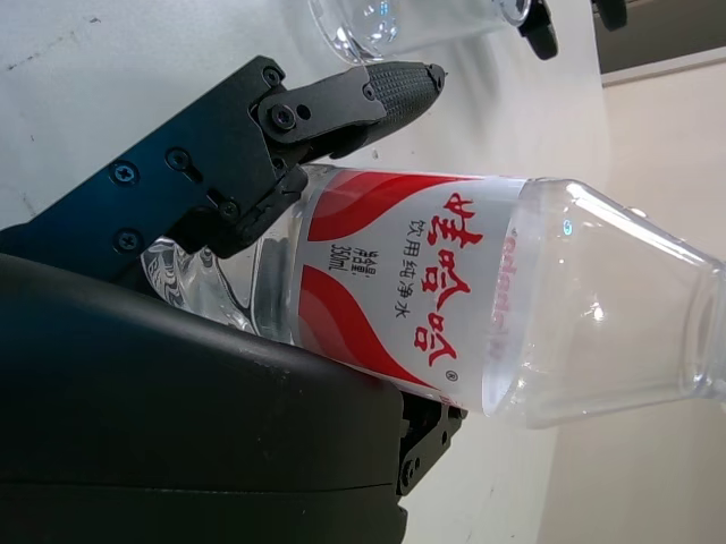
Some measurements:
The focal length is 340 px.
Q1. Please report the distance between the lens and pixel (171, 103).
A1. 145 mm

